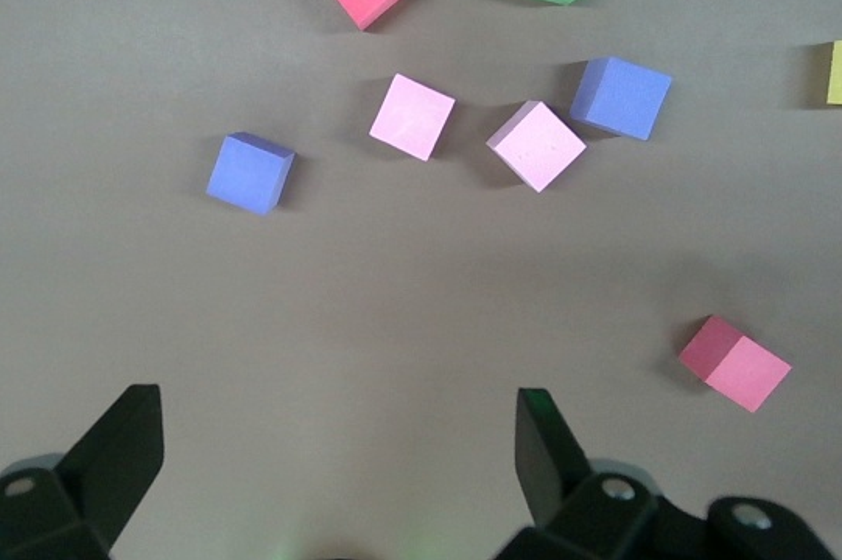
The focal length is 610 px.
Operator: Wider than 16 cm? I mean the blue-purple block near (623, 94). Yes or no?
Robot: no
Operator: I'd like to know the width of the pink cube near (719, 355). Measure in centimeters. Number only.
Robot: 5.7
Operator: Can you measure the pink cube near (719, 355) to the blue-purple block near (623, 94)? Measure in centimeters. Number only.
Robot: 27.6
